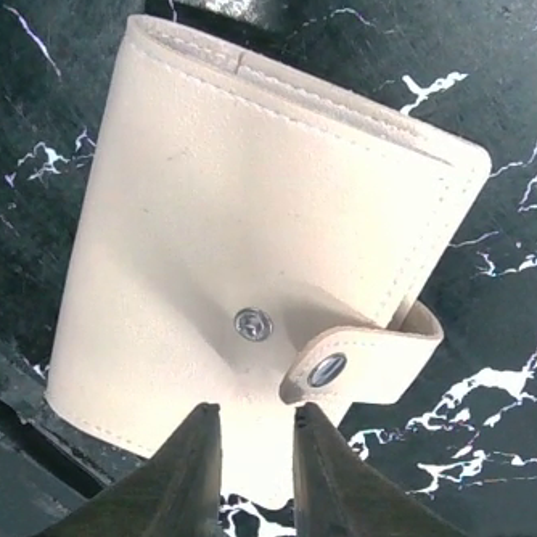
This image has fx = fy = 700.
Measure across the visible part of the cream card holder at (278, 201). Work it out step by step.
True size ≈ 8.4 cm
Edges: (83, 215), (438, 343)
Apparent size = √((438 − 83)² + (343 − 215)²) = 377 px
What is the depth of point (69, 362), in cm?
17.9
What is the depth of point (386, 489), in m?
0.096
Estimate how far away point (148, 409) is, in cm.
17.9
